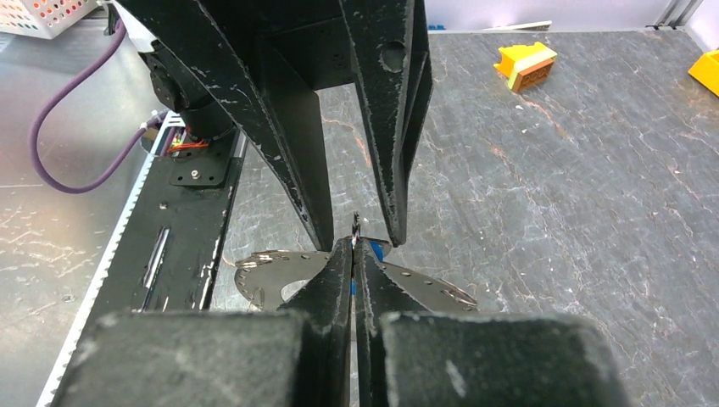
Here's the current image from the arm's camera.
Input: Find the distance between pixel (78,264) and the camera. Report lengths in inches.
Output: 15.8
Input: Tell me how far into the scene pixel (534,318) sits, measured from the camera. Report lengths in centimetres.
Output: 3.4
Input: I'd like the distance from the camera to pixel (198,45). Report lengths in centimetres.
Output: 10.6
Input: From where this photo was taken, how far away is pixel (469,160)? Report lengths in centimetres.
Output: 47.0
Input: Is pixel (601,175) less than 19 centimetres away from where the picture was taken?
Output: No
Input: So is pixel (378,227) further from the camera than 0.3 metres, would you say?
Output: Yes
